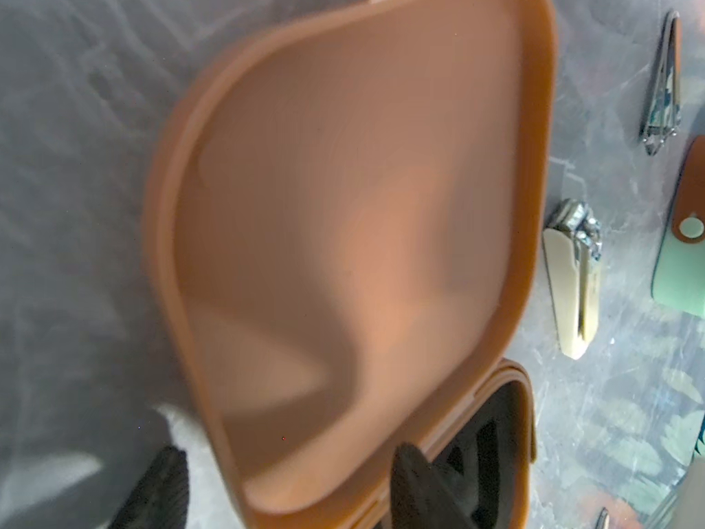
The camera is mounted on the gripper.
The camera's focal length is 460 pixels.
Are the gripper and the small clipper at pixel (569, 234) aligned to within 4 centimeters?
No.

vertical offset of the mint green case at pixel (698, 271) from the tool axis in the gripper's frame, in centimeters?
Down: 7.1 centimeters.

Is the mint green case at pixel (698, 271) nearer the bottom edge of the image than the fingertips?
No.

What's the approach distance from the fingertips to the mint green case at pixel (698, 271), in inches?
Around 6.8 inches.

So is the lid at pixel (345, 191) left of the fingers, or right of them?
Right.

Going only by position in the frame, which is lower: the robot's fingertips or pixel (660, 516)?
Pixel (660, 516).

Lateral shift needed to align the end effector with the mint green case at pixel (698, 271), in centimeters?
Right: 24.5 centimeters.

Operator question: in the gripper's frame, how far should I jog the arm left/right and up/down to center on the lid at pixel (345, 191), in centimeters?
Right: 1.0 centimeters / up: 4.4 centimeters.

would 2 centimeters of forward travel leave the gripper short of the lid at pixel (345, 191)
Yes.

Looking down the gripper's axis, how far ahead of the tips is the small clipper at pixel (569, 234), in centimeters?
Around 9.2 centimeters.

